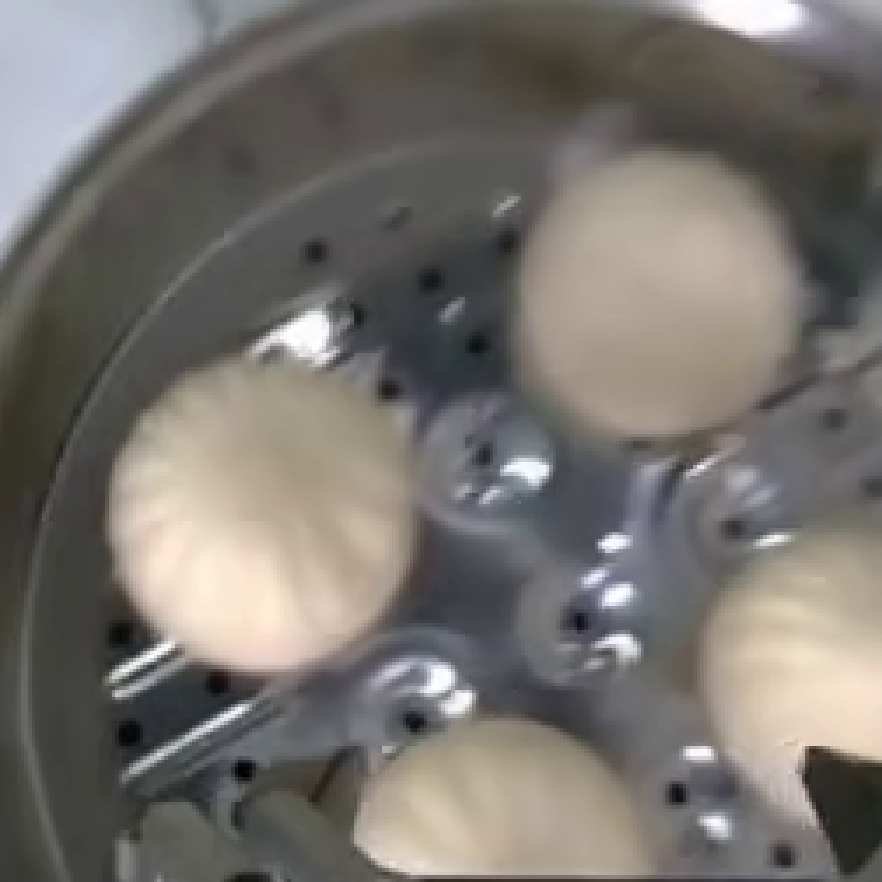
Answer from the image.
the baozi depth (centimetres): 26
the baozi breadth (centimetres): 7
